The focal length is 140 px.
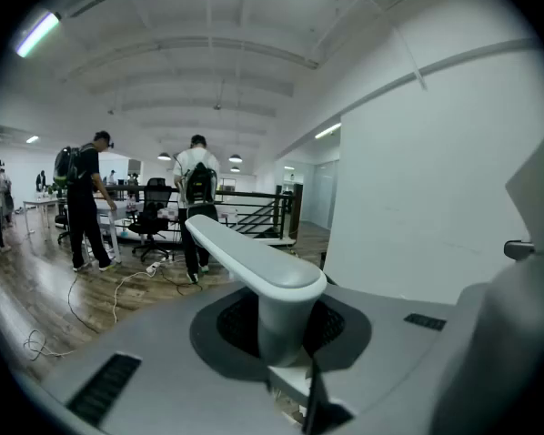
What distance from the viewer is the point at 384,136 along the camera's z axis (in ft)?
2.855

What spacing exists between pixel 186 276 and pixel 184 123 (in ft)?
16.594

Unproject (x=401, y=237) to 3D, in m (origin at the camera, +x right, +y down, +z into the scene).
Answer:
(0.959, 0.165, 0.790)

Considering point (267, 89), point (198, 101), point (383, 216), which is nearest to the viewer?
point (383, 216)

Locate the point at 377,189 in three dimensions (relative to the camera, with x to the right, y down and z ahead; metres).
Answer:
(0.915, -0.232, 0.997)

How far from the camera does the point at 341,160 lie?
1.413m

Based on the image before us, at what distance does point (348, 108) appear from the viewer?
1171 mm

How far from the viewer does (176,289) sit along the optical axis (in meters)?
1.179

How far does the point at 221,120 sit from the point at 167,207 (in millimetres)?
3709

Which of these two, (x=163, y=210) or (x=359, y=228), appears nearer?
(x=359, y=228)

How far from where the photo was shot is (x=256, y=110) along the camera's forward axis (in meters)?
3.393

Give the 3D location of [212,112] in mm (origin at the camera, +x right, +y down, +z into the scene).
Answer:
(-1858, -3213, 3395)

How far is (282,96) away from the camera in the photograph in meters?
2.840

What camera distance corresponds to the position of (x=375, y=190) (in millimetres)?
1023

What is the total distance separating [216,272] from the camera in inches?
63.20

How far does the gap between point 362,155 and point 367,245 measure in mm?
869

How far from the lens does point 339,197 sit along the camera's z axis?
4.804 feet

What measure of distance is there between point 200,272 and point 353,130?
7.971ft

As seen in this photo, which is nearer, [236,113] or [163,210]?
[163,210]

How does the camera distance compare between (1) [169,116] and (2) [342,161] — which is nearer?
(2) [342,161]

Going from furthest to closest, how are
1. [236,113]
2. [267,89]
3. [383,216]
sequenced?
[236,113] → [267,89] → [383,216]

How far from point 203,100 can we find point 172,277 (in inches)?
167.04

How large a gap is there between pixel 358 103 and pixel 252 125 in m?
4.153
